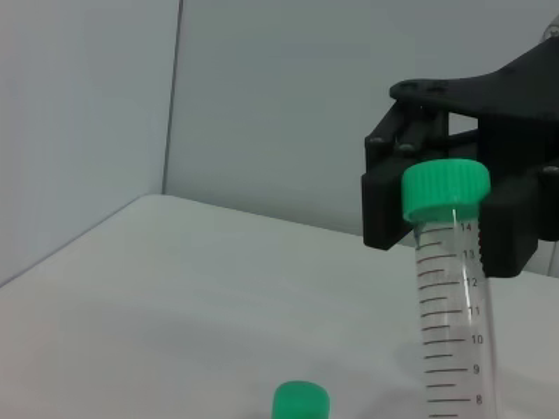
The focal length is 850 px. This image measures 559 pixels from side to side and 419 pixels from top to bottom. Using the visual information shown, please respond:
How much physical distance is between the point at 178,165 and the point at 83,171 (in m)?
0.183

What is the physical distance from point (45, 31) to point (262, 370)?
274mm

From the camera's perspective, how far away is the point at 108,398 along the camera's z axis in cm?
50.6

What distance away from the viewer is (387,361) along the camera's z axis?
598mm

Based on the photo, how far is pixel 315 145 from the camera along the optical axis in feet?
2.701

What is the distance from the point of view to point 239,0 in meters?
0.794

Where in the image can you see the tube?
[456, 334]

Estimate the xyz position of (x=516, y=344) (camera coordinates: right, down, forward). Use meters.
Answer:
(0.178, 0.101, 0.652)

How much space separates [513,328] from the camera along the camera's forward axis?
2.219ft

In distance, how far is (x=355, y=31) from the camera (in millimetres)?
775

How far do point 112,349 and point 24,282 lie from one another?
0.115 metres

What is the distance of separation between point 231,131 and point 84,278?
25.1cm

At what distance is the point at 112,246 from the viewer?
720mm

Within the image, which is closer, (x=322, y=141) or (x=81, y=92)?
(x=81, y=92)

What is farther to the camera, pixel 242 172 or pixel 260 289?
pixel 242 172

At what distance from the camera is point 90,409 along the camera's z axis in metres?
0.492

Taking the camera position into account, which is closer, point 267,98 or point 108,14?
point 108,14

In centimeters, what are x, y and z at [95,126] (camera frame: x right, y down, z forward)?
(-15.1, -6.9, 69.8)
